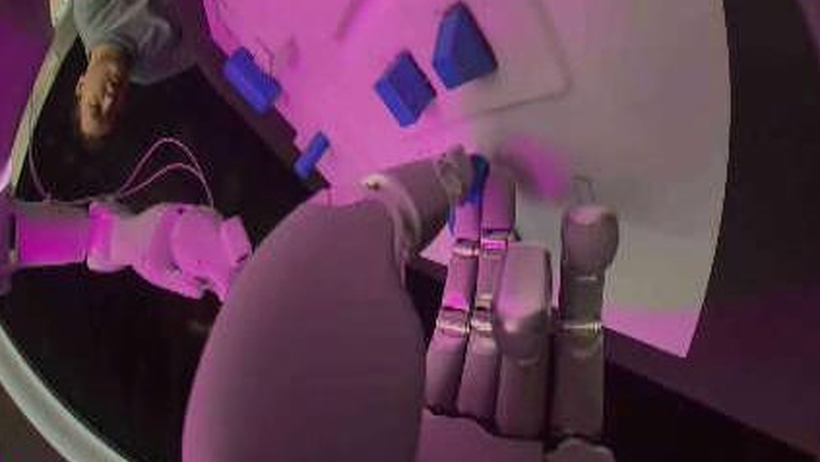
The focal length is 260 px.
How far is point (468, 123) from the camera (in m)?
0.118
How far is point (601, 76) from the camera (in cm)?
6.1
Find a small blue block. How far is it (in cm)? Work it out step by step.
Position in the image: (462, 55)
Endpoints: (441, 21), (475, 78)
Size in the image = √((475 - 441)² + (78 - 21)²) = 66 px
True size ≈ 1.9 cm
Depth = focal length × true size / size in the image = 260 × 1.9 / 66 = 7.5 cm
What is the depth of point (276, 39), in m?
0.149
